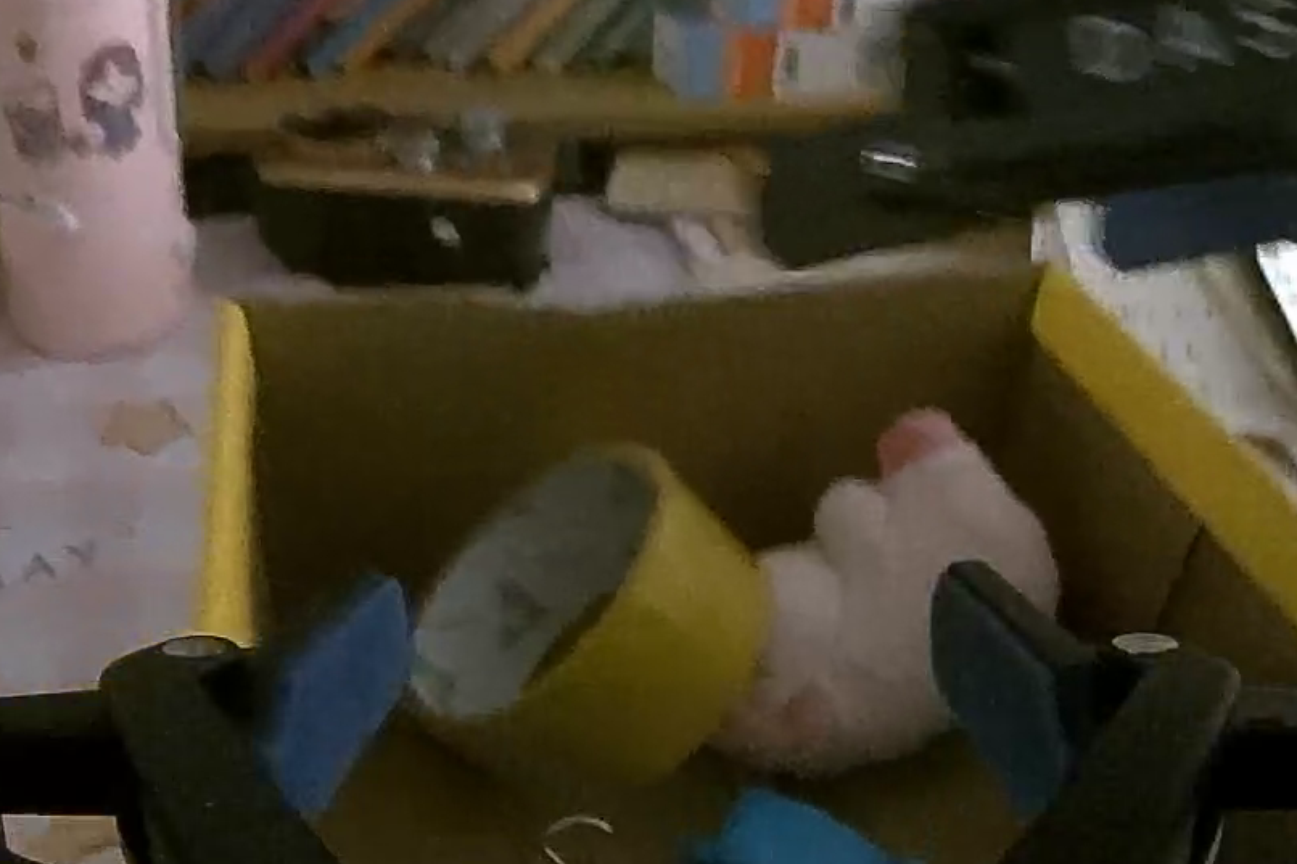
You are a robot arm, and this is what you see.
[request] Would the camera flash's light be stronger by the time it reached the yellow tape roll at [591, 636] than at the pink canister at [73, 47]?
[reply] yes
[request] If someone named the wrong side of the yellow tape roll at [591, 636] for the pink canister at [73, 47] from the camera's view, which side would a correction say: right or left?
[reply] left
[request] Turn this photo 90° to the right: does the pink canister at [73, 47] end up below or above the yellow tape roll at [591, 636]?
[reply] above
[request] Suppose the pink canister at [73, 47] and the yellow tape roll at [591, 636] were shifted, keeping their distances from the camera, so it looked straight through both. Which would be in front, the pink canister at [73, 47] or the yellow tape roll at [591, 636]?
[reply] the yellow tape roll
